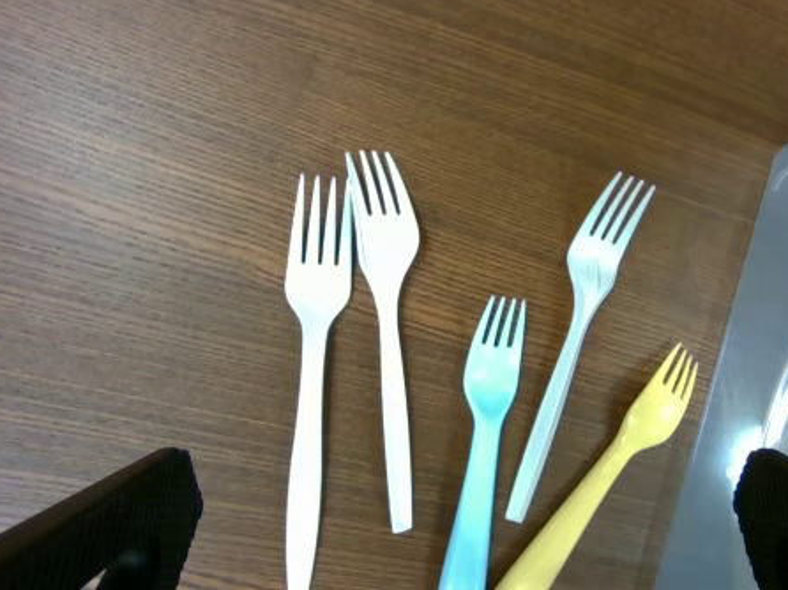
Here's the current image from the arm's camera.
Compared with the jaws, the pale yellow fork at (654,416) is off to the right.
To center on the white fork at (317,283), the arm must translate left.
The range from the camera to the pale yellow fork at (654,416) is 272mm.
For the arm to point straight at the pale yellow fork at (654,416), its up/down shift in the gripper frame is 108mm down.
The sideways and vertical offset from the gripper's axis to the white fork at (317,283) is 65mm left and 38mm down.
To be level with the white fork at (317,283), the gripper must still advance 145mm.
